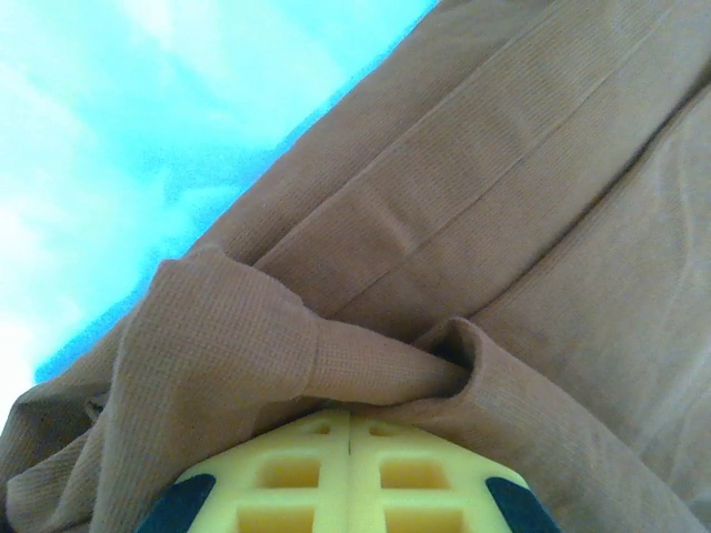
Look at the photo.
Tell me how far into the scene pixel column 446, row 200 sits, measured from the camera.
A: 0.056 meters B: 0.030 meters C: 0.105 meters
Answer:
C
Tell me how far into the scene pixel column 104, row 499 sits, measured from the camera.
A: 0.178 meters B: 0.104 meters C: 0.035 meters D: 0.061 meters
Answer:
D
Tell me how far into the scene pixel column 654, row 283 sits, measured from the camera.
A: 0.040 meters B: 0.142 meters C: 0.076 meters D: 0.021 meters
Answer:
B
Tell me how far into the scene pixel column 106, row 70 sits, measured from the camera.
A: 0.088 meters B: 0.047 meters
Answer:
A
